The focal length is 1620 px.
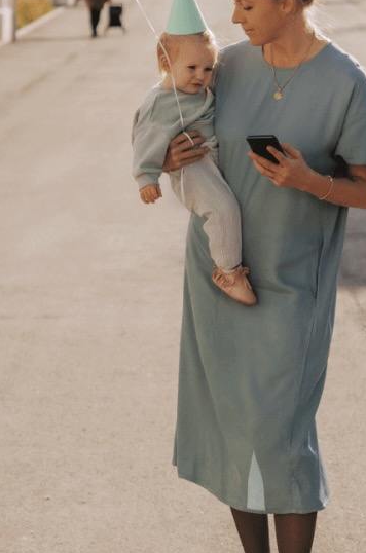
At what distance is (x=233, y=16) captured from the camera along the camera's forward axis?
13.7 feet

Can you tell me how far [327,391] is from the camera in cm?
739

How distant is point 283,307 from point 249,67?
2.11ft

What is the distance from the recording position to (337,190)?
4.16 metres

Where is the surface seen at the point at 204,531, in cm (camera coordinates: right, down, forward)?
(7, 87, 549)

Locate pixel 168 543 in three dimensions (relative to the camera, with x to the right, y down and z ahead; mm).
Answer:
(-49, 882, 5358)

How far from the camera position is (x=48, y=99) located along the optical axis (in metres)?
23.3

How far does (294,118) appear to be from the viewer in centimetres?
419

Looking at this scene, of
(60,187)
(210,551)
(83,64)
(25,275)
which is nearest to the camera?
(210,551)

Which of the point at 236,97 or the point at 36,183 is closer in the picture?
the point at 236,97

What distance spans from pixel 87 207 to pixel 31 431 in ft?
21.4

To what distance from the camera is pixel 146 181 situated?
4.20 metres

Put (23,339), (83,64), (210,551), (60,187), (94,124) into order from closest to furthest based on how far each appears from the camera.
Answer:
(210,551)
(23,339)
(60,187)
(94,124)
(83,64)

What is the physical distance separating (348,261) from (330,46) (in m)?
6.65

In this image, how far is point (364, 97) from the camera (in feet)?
13.7

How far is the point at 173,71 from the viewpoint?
4.13 metres

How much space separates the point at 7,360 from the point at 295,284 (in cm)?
393

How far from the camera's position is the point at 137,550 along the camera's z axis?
5.29 metres

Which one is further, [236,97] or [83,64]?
[83,64]

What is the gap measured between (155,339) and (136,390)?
1063 millimetres

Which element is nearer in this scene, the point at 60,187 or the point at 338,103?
the point at 338,103

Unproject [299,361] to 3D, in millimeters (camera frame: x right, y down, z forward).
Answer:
(311, 226, 4309)

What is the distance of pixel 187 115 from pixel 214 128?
0.09 m
